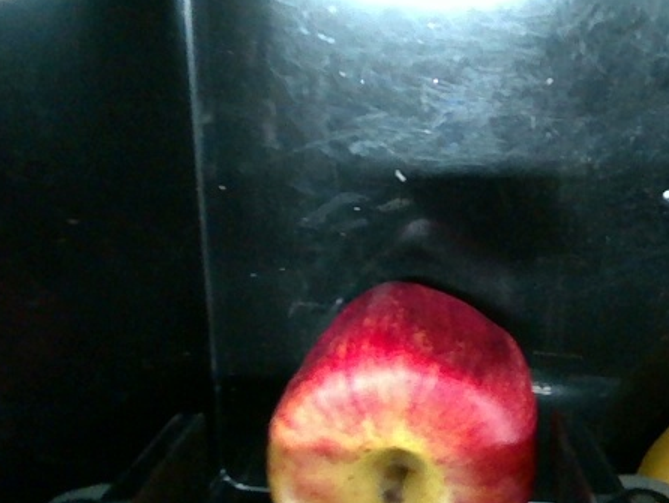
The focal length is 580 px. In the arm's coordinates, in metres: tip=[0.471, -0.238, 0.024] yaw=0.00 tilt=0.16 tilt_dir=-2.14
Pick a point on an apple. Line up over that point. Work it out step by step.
Apple: pixel (405, 419)
Where the gripper would land: (382, 424)
Offset right in the picture ≈ 0.010 m
Offset up in the picture ≈ 0.022 m
Picture right, in the arm's axes = (cos(yaw), sin(yaw)) = (cos(0.00), sin(0.00)) = (1.000, 0.000)
Picture up, in the arm's axes = (-sin(yaw), cos(yaw)) = (0.000, 1.000)
Move = offset right × picture right + offset up × picture up = 0.010 × (1.000, 0.000) + 0.022 × (0.000, 1.000) = (0.010, 0.022) m
New position = tip + move = (0.471, -0.238) + (0.010, 0.022) = (0.481, -0.216) m
Distance to move = √(0.010² + 0.022²) = 0.024 m
Lined up already (within 0.02 m)? 0.024 ≥ 0.02, so no
